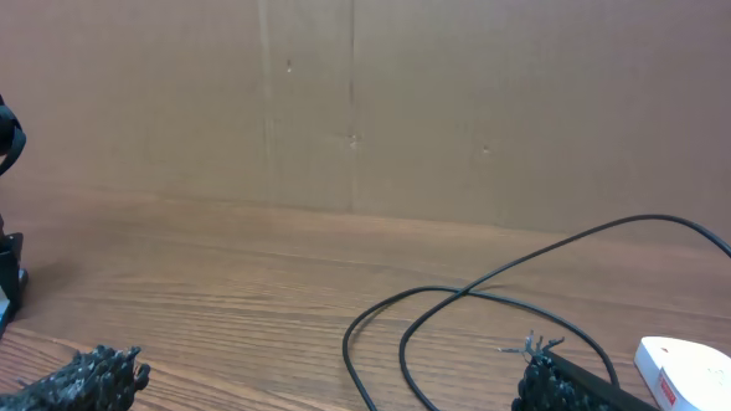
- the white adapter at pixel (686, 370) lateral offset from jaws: Right 266 mm
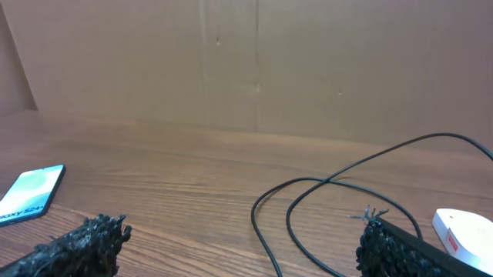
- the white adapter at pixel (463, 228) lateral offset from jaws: Right 268 mm
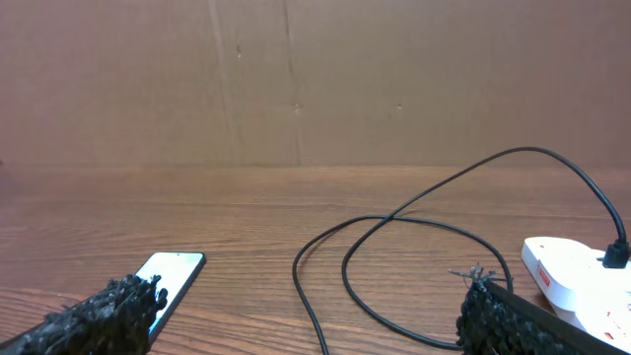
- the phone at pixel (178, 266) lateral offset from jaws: Left 165 mm
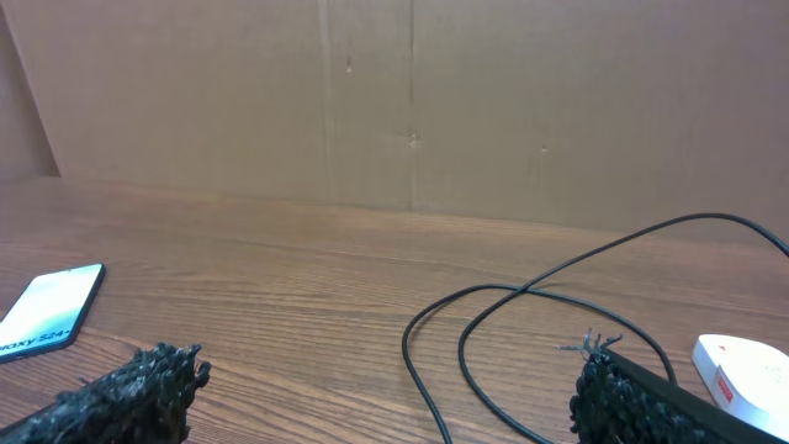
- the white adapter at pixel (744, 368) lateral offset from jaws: Right 267 mm
